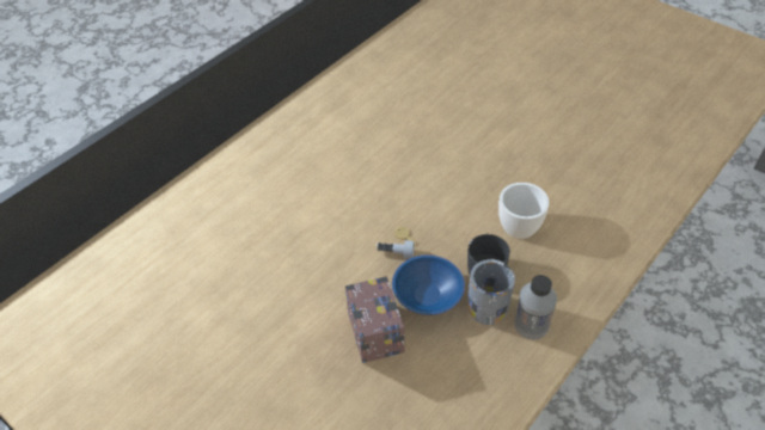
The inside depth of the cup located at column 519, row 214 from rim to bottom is 6.4cm.
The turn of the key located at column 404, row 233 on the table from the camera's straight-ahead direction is 60°.
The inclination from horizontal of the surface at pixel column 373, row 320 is 0°.
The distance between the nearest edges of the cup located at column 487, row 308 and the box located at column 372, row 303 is 11.8cm.
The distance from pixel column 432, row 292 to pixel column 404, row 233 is 13.2cm.
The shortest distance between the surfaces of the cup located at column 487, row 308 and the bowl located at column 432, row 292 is 0.8cm.
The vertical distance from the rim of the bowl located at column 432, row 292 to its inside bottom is 3.0cm.
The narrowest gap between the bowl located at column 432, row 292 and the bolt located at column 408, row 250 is 1.8cm.
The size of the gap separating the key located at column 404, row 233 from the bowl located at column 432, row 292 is 5.5cm.
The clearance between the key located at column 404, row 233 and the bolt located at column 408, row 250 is 1.1cm.
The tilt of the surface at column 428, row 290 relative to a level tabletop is 1°.
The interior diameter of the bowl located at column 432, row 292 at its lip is 10.7cm.
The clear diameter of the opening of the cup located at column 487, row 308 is 5.7cm.
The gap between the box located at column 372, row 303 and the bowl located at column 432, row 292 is 0.8cm.
